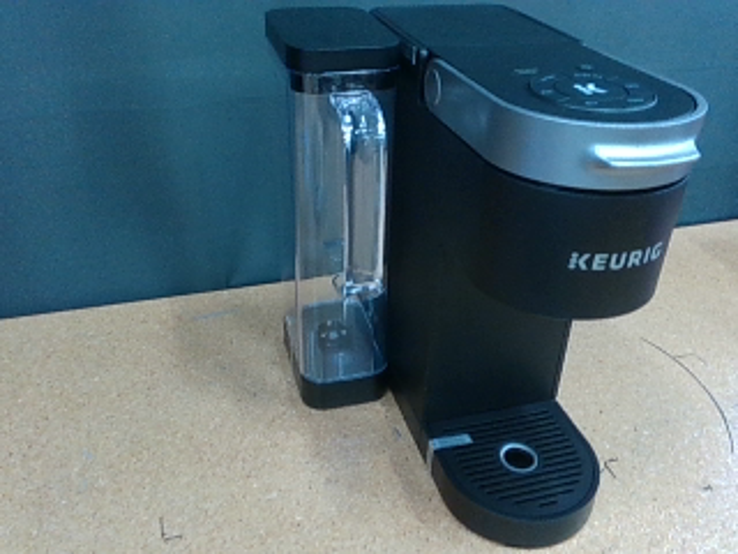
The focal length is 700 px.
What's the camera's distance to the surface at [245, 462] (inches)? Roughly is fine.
22 inches
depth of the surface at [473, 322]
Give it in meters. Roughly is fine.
0.51 meters
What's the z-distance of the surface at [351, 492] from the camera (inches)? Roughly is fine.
21 inches
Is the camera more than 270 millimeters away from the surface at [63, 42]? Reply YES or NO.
YES
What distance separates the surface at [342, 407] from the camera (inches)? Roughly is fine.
24 inches
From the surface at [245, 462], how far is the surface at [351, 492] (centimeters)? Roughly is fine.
9 centimeters
